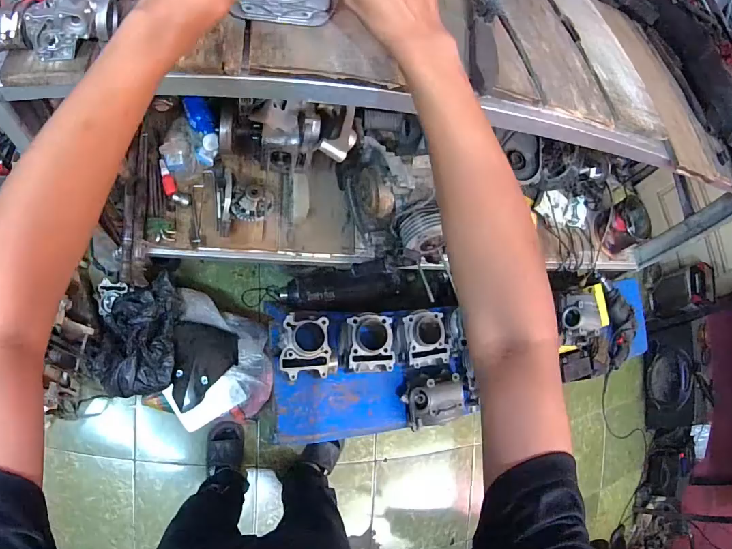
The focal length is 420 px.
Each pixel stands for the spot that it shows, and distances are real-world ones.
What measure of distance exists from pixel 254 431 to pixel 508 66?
48.68 inches

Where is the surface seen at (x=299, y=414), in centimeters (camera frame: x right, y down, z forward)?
(-12.8, 29.6, 85.2)

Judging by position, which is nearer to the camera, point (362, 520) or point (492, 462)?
point (492, 462)

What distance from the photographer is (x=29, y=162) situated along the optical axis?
18.5 cm

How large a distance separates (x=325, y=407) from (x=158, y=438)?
2.243 ft

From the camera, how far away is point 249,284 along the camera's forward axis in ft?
4.470

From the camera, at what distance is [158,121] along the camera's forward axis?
86.2 centimetres

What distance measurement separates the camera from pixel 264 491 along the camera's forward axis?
122.0cm

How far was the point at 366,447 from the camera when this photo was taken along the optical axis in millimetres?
1348

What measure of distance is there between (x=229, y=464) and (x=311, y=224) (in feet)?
2.478

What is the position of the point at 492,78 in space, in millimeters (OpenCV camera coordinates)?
(150, -201, 408)

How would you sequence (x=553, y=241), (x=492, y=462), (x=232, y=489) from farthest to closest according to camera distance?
1. (x=553, y=241)
2. (x=232, y=489)
3. (x=492, y=462)

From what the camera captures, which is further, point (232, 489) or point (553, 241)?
point (553, 241)

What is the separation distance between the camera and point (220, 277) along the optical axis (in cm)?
134.6

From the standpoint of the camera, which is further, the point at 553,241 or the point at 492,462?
the point at 553,241

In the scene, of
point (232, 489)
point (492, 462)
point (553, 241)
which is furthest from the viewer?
point (553, 241)

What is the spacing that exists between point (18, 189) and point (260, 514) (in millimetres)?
1327

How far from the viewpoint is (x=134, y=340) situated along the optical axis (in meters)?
0.996

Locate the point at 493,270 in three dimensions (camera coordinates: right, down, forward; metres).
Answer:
(0.096, -0.001, 0.303)

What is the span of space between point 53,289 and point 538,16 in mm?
733

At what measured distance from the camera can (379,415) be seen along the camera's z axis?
898 mm

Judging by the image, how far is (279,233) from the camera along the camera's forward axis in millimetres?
922

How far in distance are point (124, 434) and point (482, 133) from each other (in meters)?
1.330
